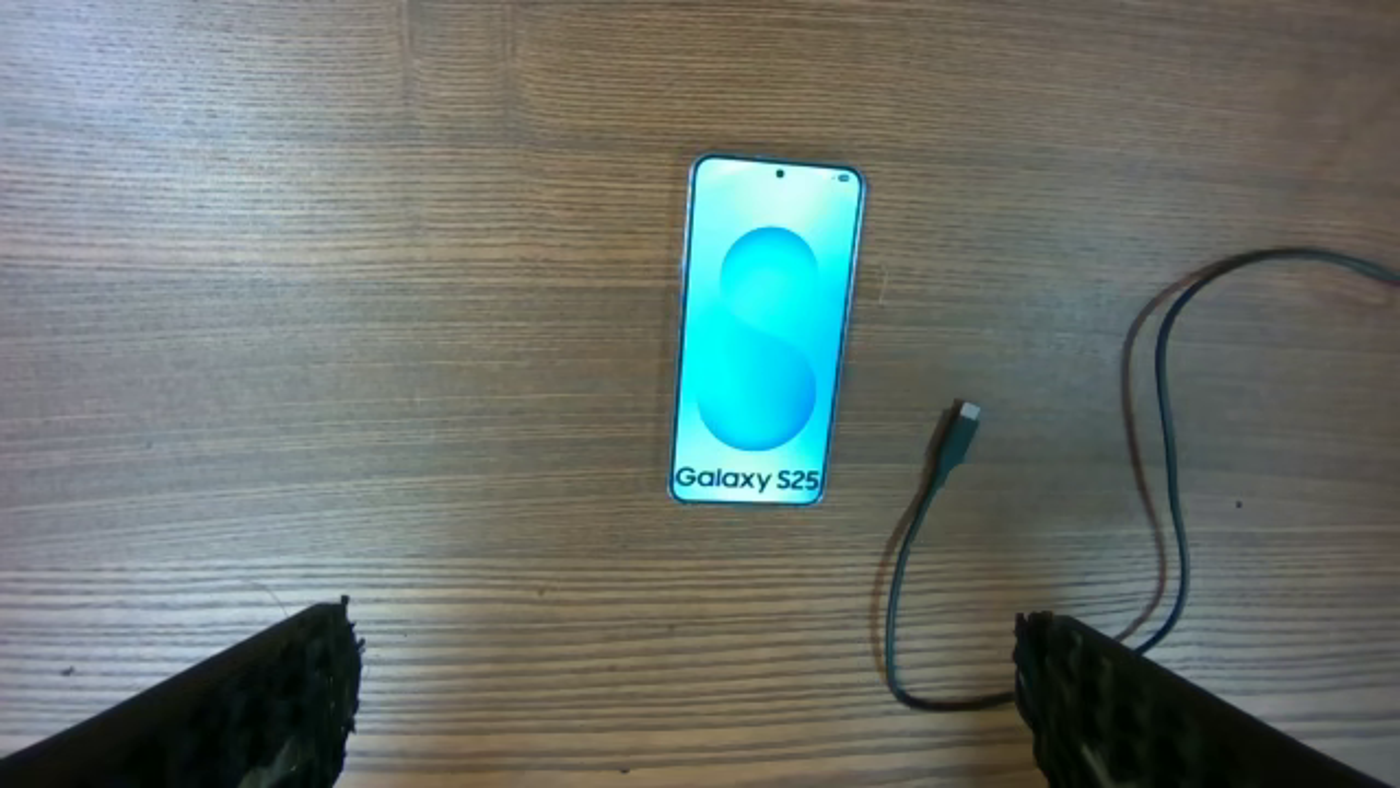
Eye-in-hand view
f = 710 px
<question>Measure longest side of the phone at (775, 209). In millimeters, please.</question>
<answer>My estimate is 142 millimeters.</answer>
